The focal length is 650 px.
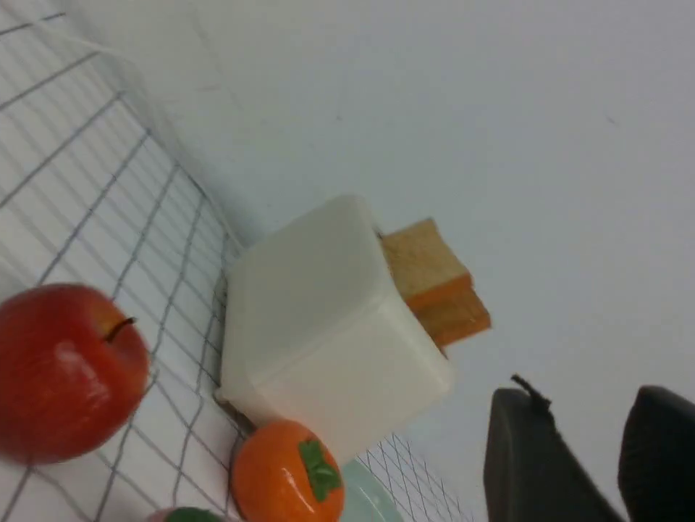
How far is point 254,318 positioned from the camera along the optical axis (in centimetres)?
56.3

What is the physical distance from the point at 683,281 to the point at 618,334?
0.106 metres

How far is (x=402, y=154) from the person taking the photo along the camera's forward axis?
786 millimetres

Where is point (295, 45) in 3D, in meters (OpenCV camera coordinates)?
(-0.058, -0.239, 0.729)

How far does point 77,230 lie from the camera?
0.432 meters

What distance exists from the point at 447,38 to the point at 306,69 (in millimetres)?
161

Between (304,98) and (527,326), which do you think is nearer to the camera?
(304,98)

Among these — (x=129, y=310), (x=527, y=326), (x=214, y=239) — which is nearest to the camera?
(x=129, y=310)

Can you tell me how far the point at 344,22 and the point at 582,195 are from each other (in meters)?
0.356

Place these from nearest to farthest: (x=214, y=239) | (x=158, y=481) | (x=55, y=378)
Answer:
1. (x=55, y=378)
2. (x=158, y=481)
3. (x=214, y=239)

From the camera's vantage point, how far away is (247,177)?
2.574 ft

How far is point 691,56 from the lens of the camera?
75.3 cm

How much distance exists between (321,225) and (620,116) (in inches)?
15.33

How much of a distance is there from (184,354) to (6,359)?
0.738 feet

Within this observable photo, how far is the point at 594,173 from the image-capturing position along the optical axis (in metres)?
0.806

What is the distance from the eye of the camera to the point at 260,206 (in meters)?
0.800

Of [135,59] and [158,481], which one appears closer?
[158,481]

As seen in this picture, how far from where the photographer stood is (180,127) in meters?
0.755

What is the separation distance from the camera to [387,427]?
50.8cm

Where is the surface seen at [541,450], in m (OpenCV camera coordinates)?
(0.027, 0.027, 0.093)

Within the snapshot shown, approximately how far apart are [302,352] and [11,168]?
22.8 centimetres

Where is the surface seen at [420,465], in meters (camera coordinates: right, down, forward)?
(0.108, 0.301, 0.965)

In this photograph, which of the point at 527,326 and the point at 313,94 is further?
the point at 527,326
